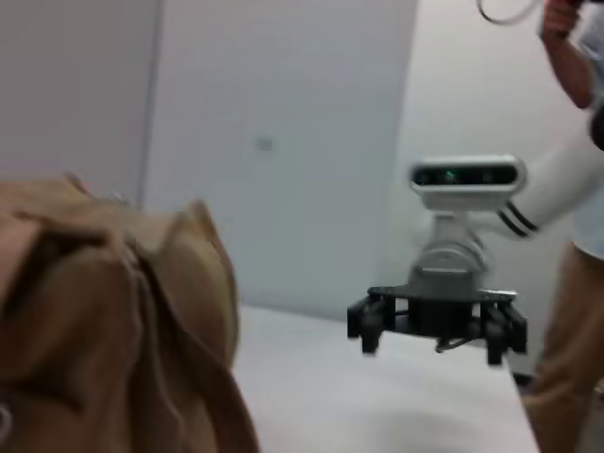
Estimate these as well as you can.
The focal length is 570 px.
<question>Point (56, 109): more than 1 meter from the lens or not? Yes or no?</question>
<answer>No</answer>
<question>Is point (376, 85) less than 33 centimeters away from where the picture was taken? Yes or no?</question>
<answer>No</answer>
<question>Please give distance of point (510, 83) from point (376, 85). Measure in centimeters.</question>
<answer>Around 103.1 centimeters</answer>
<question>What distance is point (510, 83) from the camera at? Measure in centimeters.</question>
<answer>Around 166.1 centimeters</answer>
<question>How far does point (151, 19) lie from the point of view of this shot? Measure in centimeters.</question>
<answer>Around 89.1 centimeters</answer>
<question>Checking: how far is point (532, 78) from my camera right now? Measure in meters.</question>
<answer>Around 1.651 meters</answer>
